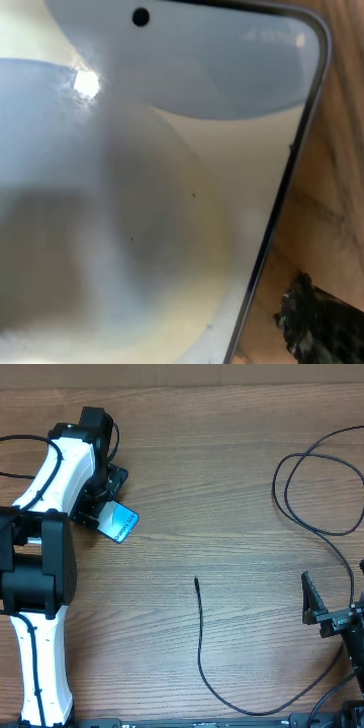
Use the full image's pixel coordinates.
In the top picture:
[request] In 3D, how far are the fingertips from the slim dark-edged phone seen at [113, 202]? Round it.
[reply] Roughly 0.03 metres.
